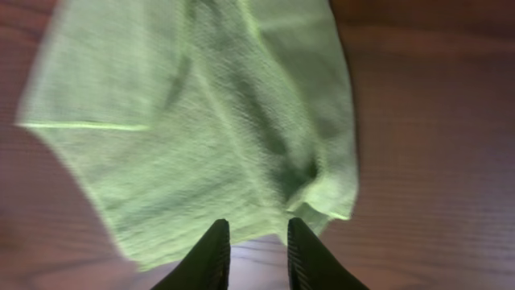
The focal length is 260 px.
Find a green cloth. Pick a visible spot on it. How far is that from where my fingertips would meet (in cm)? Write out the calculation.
Where the fingertips would meet: pixel (254, 239), depth ≈ 9.5 cm
Green cloth: pixel (187, 105), depth ≈ 19.1 cm
Forward = object depth − fingertip depth = 19.1 − 9.5 = 9.6 cm
Right of the fingertips ≈ -5.0 cm
Down from the fingertips ≈ -6.3 cm
Straight-line distance = √(forward² + right² + down²) = √(9.6² + (-5.0)² + (-6.3)²) = 12.5 cm
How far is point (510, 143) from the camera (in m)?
0.182
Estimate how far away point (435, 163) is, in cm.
19.0
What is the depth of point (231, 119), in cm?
19.1
